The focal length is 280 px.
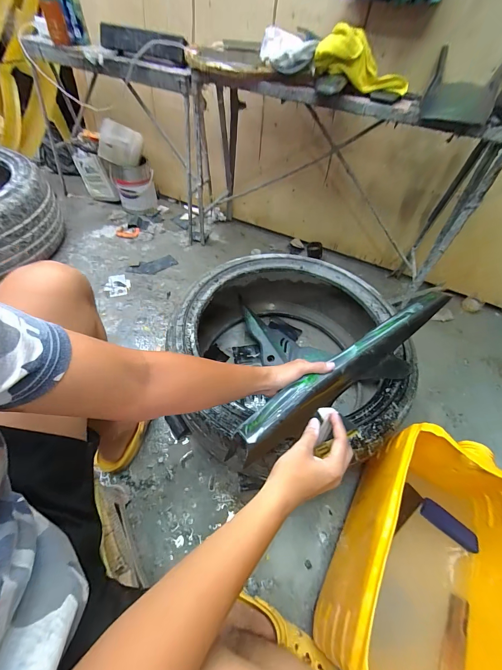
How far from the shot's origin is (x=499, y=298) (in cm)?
104.3

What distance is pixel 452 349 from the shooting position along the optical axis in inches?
37.67

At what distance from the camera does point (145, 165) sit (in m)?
1.161

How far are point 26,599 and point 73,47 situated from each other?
4.492 ft

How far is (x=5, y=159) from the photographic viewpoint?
1.003 metres

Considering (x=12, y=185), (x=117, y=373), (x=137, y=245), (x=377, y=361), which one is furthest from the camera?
(x=137, y=245)

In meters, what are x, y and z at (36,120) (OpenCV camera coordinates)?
(-0.840, -0.842, 1.097)

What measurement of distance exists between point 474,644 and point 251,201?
1.412 metres

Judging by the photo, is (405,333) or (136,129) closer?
(405,333)

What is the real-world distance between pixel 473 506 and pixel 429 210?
3.080 feet

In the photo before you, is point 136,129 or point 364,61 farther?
point 136,129

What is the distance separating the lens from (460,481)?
0.609 m

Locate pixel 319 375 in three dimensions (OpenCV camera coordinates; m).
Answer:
(0.119, 0.071, 0.488)

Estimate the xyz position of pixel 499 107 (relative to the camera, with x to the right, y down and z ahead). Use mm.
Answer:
(593, -542, 667)

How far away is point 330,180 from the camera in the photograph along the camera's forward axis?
107.3 cm

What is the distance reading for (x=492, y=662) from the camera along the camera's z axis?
1.534ft

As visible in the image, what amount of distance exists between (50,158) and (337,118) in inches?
54.05

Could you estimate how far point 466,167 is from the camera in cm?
83.1

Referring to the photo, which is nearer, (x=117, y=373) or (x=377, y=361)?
(x=117, y=373)

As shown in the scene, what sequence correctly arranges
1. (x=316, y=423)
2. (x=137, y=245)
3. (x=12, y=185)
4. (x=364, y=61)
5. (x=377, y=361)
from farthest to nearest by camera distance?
(x=137, y=245) → (x=12, y=185) → (x=364, y=61) → (x=377, y=361) → (x=316, y=423)

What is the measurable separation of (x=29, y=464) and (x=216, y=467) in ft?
1.387

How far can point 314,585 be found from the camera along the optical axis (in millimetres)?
560

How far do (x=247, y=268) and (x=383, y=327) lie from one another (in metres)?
0.406
